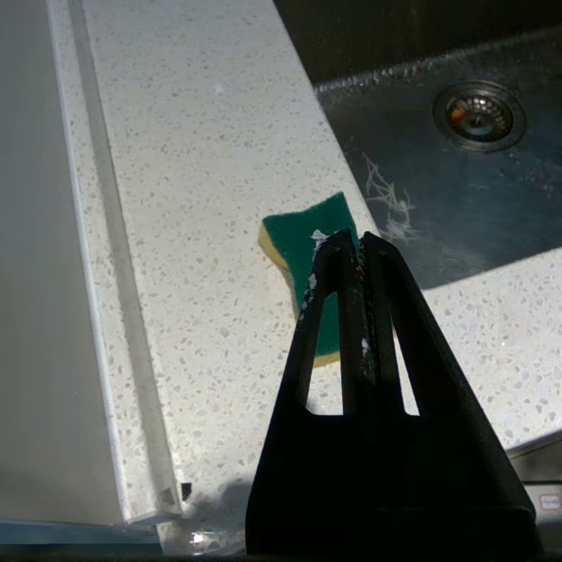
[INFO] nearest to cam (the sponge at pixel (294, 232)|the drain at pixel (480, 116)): sponge
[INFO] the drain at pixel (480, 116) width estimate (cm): 11.1
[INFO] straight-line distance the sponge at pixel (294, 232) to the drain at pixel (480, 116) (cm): 43.5
